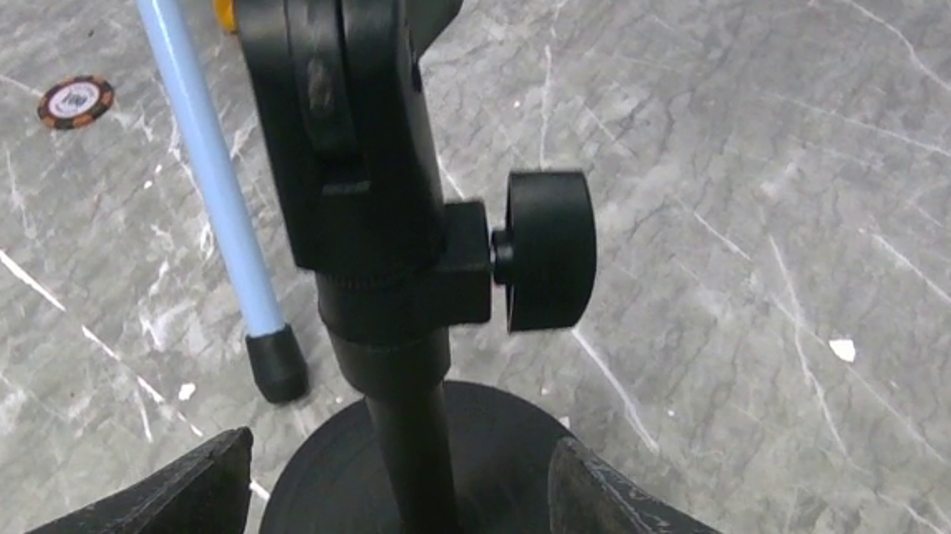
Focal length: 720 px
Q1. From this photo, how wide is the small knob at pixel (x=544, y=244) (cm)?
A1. 1.5

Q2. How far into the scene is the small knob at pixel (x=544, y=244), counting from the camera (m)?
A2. 0.108

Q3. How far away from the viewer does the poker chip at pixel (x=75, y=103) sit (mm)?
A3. 373

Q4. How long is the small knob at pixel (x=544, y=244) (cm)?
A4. 2.5

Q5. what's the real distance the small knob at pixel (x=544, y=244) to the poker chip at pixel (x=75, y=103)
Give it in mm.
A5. 354

